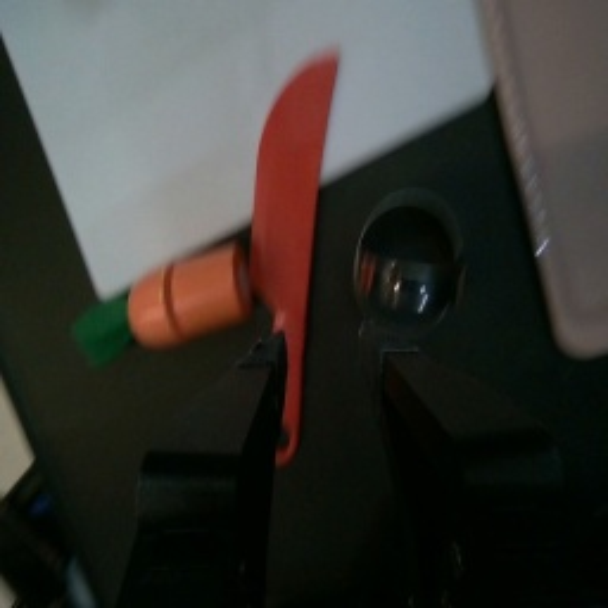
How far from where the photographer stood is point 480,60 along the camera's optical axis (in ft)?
0.772

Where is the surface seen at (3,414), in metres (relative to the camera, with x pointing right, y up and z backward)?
(-0.205, -0.056, -0.248)

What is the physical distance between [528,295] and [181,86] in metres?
0.245

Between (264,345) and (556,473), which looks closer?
(556,473)

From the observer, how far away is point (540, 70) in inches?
9.28

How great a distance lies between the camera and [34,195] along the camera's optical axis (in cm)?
24.1

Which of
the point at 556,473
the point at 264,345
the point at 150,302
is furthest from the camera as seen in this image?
the point at 150,302

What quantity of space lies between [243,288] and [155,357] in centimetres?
7.1

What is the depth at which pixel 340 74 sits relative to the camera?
236mm

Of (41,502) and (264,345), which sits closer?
(264,345)

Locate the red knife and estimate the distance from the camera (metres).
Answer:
(290, 191), 0.237 metres

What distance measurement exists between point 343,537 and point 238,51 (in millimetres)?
245

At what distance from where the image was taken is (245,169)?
0.237 metres

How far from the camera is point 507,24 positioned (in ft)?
0.770

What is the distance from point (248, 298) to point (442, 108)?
0.153m

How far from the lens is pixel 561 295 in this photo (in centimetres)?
23.8

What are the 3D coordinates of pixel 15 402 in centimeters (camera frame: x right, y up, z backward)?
(-19.5, -4.9, -24.7)

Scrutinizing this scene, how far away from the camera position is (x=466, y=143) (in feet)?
0.778
